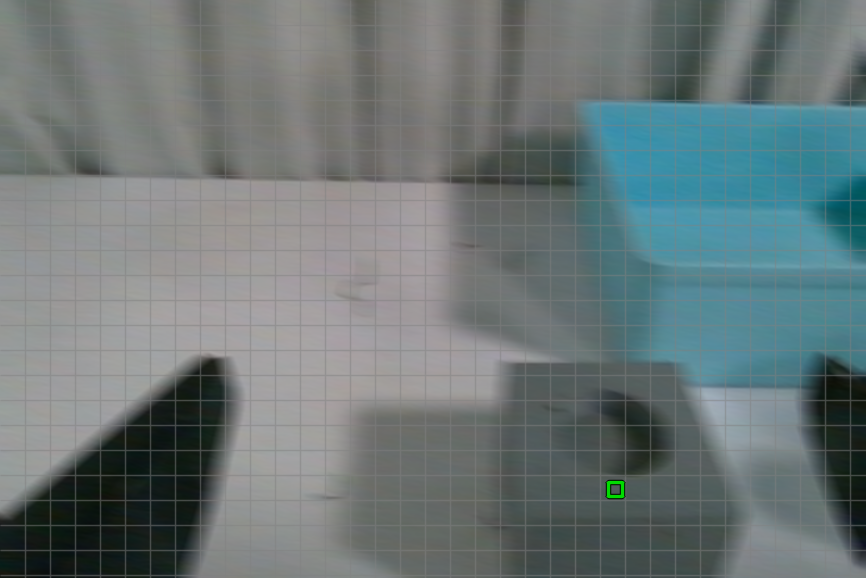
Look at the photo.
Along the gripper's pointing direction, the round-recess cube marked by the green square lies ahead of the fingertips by 12 cm.
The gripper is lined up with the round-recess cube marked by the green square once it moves 6 cm right and 17 cm down.
